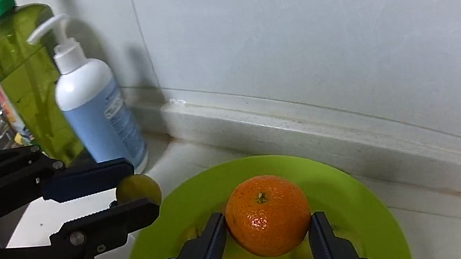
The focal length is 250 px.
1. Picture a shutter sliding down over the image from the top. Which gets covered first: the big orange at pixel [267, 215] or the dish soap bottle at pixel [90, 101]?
the dish soap bottle
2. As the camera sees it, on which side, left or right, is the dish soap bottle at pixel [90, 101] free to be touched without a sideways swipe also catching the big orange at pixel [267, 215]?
left
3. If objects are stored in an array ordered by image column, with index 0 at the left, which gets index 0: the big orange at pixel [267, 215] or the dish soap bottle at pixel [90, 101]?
the dish soap bottle
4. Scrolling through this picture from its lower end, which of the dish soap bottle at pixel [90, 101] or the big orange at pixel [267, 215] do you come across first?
the big orange
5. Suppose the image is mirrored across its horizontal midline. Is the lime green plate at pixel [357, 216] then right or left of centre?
right
